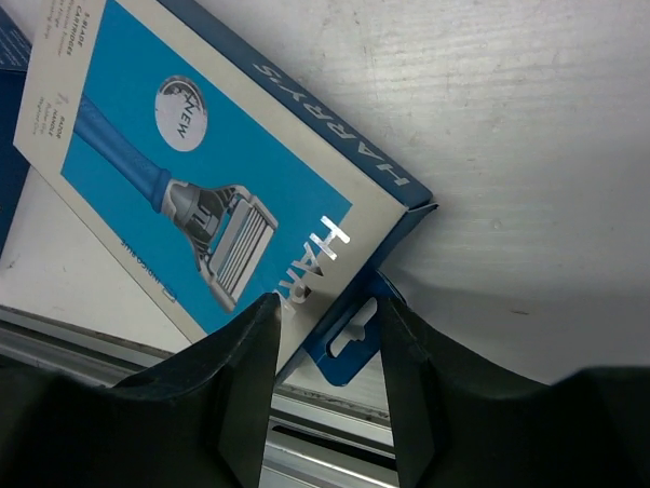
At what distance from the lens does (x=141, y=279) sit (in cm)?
19.7

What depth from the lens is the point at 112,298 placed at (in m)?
0.27

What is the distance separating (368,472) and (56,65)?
241 mm

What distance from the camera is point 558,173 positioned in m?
0.14

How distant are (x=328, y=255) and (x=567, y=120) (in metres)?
0.09

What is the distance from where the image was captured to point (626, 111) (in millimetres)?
125

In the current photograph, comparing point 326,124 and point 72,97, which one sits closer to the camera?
point 326,124

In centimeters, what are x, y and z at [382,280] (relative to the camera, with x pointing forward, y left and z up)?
(15.3, -2.1, -1.3)

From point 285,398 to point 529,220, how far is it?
14.6cm

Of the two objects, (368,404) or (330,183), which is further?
(368,404)

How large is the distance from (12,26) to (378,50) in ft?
0.77

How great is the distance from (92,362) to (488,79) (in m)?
0.31

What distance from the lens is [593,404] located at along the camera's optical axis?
32 millimetres

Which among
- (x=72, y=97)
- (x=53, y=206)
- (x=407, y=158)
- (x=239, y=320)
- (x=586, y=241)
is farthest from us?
(x=53, y=206)

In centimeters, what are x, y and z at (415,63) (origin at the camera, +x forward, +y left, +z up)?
(15.1, -3.2, 6.5)

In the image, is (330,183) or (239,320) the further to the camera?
(330,183)

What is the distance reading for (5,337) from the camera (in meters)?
0.36

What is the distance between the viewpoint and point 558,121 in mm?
134

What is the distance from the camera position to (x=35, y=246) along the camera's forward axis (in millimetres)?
306

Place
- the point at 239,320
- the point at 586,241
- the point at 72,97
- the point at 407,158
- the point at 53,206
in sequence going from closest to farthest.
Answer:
the point at 239,320
the point at 586,241
the point at 407,158
the point at 72,97
the point at 53,206

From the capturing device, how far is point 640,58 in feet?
0.40

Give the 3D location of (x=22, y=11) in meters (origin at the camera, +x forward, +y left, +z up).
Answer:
(0.252, 0.179, 0.138)

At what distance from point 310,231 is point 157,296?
91mm
